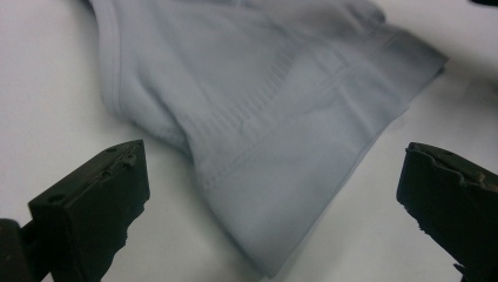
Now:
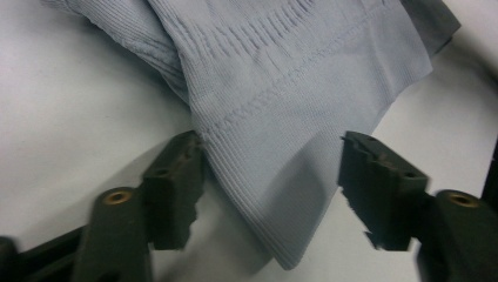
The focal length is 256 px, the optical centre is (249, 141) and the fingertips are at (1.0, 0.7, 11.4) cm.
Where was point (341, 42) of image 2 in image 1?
[312, 103]
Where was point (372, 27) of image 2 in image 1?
[341, 85]
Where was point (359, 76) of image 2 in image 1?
[335, 125]
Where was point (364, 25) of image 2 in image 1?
[333, 85]
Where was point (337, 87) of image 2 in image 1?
[314, 137]
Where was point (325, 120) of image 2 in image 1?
[302, 164]
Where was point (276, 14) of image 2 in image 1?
[256, 95]
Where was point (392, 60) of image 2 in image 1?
[367, 105]
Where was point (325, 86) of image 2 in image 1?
[300, 138]
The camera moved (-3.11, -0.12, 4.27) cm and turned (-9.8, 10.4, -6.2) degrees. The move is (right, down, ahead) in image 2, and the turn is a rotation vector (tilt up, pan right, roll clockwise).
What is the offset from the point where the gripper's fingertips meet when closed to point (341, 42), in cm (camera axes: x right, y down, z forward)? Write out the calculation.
Match in image 1: (312, 103)
Lens distortion: small
Without the rotation = (312, 103) rotated by (9.8, -10.4, 6.2) degrees = (272, 63)
Shift in x = 272 - 341 = -69 px
Pixels from centre = 272 - 249 = 23 px
Depth = (focal length · move right - pixels from centre · move ahead) / shift = (256 · (-3.11) - 23 · 4.27) / (-69) = (-796.16 - 98.21) / (-69) = -894.37 / (-69) = 13.0 cm
Right of the camera = (x - centre x) · depth / focal length = (341 - 249) · 13.0 / 256 = 4.7 cm
Down from the camera = (y - centre y) · depth / focal length = (42 - 141) · 13.0 / 256 = -5.0 cm
From the fingertips = (right, down, depth) - fingertips = (4.7, -5.0, 13.0) - (1.0, 0.7, 11.4) = (3.7, -5.7, 1.6) cm
Between the fingers? no
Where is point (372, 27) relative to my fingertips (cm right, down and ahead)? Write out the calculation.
Match in image 1: (341, 85)
Lens distortion: small
Without the rotation = (341, 85) rotated by (9.8, -10.4, 6.2) degrees = (302, 49)
Shift in x = 302 - 372 = -70 px
Pixels from centre = 302 - 249 = 53 px
Depth = (focal length · move right - pixels from centre · move ahead) / shift = (256 · (-3.11) - 53 · 4.27) / (-70) = (-796.16 - 226.31) / (-70) = -1022.47 / (-70) = 14.6 cm
Right of the camera = (x - centre x) · depth / focal length = (372 - 249) · 14.6 / 256 = 7.0 cm
Down from the camera = (y - centre y) · depth / focal length = (27 - 141) · 14.6 / 256 = -6.5 cm
From the fingertips = (right, down, depth) - fingertips = (7.0, -6.5, 14.6) - (1.0, 0.7, 11.4) = (6.0, -7.2, 3.2) cm
Between the fingers? no
